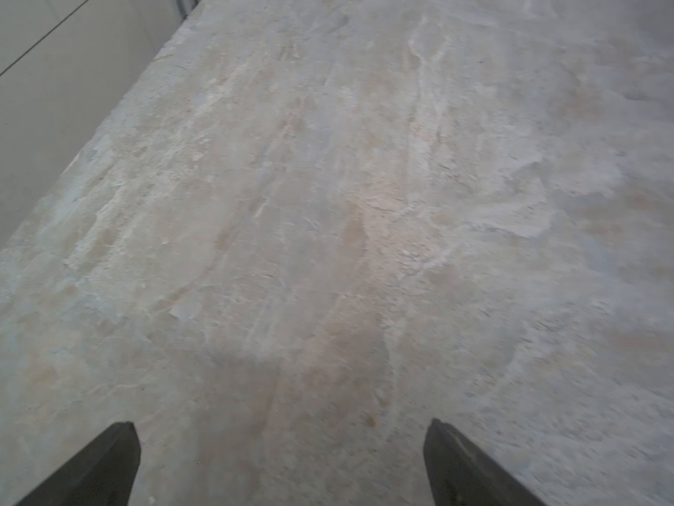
camera proximity the spot at pixel (621,97) vs the spot at pixel (424,353): spot at pixel (424,353)
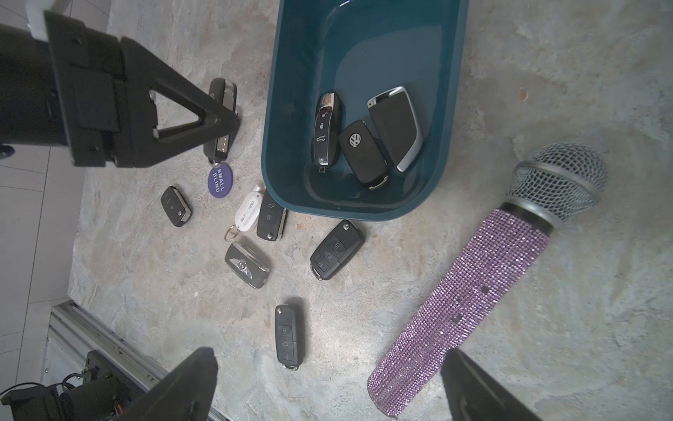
camera proximity the spot at pixel (50,369) vs the spot at pixel (469,346): spot at pixel (469,346)
